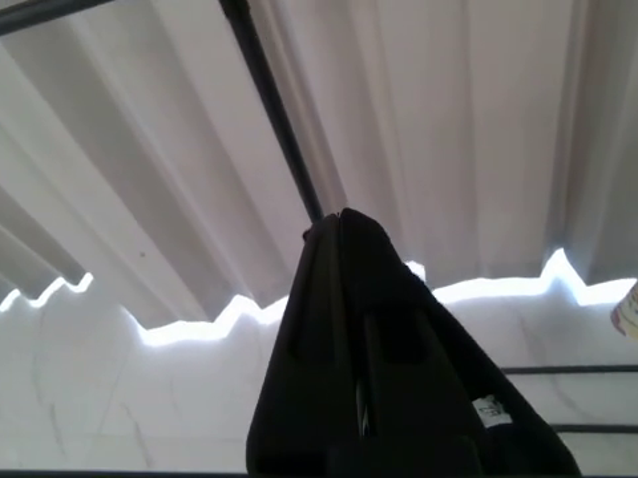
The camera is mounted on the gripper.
Does the camera see point (13,344) from a shorter distance than point (192,393)?
Answer:
No
From this vantage point, how far off is point (200,316)?
Answer:
4.8 feet
How far away from the viewer does point (241,247) sit?
Answer:
4.3 feet
Which is farther from the spot the photo was taken from, point (63,417) or point (589,392)?
Answer:
Point (63,417)
